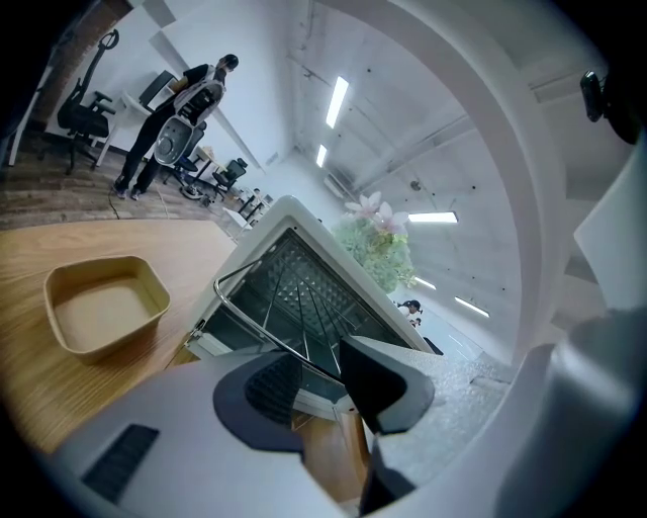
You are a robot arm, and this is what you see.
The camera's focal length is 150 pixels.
- excess range of the spot at <413, 168> relative to the spot at <206, 275>: 2.25 m.
- the spot at <395, 184> farther than the spot at <213, 363> by: 3.33 m.
- the spot at <446, 192> range from camera: 2.38 m.
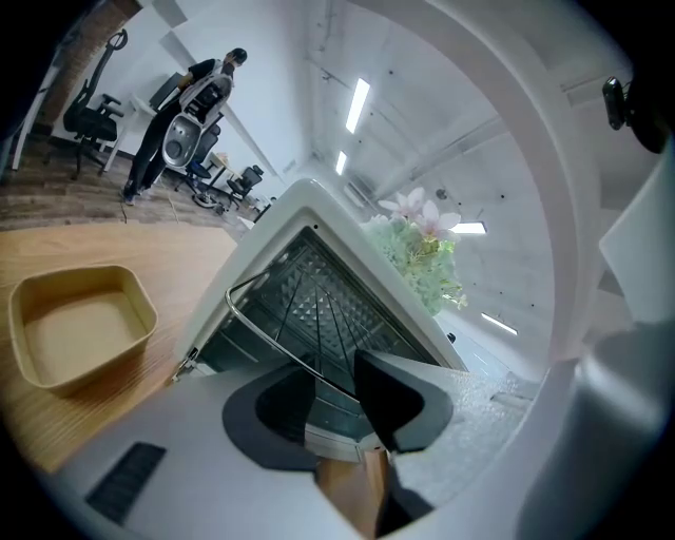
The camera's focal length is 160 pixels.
- excess range of the spot at <347, 192> relative to the spot at <368, 341>: 4.48 m.
- the spot at <480, 232> farther than the spot at <379, 366> by: 1.81 m.
- the spot at <288, 201> range from camera: 0.11 m.
